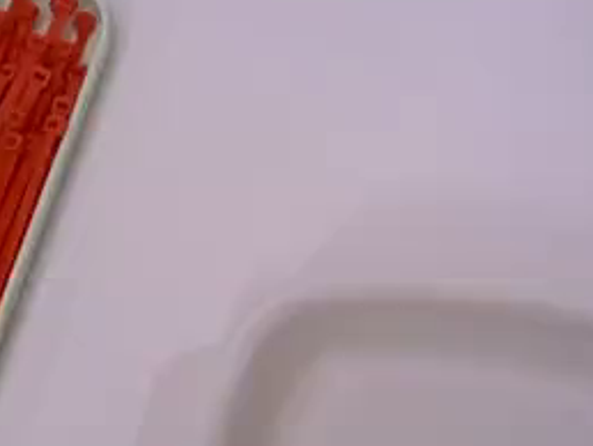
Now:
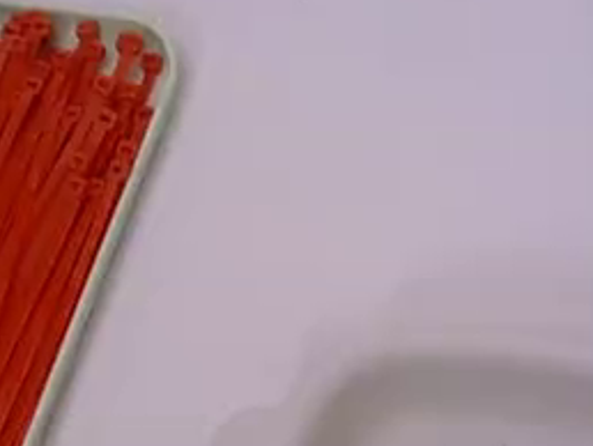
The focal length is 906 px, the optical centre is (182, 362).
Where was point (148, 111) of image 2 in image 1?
[82, 68]
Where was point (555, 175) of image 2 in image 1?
[474, 123]
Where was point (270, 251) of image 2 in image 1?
[205, 201]
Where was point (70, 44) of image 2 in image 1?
[3, 4]
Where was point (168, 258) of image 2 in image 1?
[106, 210]
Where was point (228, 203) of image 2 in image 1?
[164, 156]
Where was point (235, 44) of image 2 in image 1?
[167, 2]
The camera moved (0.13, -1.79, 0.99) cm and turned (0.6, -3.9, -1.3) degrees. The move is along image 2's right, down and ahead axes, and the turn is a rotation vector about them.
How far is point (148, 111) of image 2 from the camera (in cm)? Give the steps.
In image 1: (82, 68)
Lens distortion: small
Without the rotation = (82, 68) rotated by (-0.6, 3.9, 1.3) degrees = (151, 78)
Parallax in y = 78 - 111 = -33 px
Pixels from centre = 78 - 362 = -284 px
Depth = (focal length · move down - pixels from centre · move ahead) / parallax = (906 · (-1.79) - (-284) · 0.99) / (-33) = (-1621.74 - (-281.16)) / (-33) = -1340.58 / (-33) = 40.6 cm
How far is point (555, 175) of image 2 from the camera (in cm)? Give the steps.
In image 1: (474, 123)
Lens distortion: small
Without the rotation = (474, 123) rotated by (-0.6, 3.9, 1.3) degrees = (548, 135)
Parallax in y = 135 - 175 = -40 px
Pixels from centre = 135 - 362 = -227 px
Depth = (focal length · move down - pixels from centre · move ahead) / parallax = (906 · (-1.79) - (-227) · 0.99) / (-40) = (-1621.74 - (-224.73)) / (-40) = -1397.01 / (-40) = 34.9 cm
